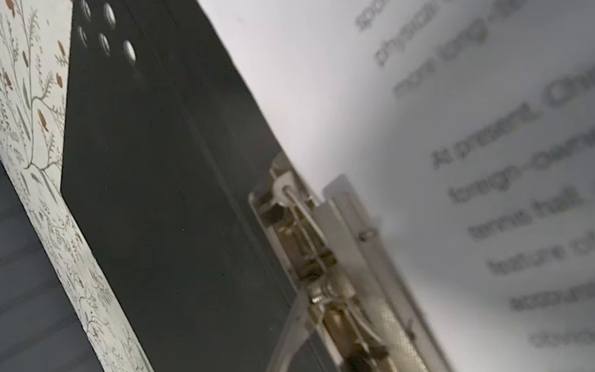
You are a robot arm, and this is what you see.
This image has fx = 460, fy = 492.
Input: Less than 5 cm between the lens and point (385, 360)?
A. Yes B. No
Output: B. No
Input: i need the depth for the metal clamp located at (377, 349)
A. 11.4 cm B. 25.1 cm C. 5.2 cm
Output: A. 11.4 cm
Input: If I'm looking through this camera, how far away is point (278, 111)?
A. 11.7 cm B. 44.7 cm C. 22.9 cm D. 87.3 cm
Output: A. 11.7 cm
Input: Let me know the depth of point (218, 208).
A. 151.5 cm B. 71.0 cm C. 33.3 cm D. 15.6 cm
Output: D. 15.6 cm
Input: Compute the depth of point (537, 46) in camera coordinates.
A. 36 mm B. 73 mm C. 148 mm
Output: B. 73 mm
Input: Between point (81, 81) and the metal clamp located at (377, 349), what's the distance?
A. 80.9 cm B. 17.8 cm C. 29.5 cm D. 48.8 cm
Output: B. 17.8 cm
